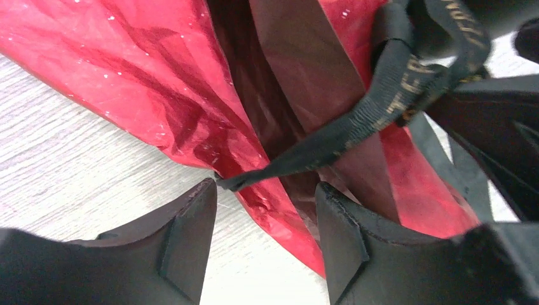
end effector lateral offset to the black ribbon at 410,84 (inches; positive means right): 1.9
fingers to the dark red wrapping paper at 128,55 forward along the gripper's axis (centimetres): 6.2
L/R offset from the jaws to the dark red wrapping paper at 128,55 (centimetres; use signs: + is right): -7.9
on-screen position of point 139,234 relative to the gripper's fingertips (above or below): below
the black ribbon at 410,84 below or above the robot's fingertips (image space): above
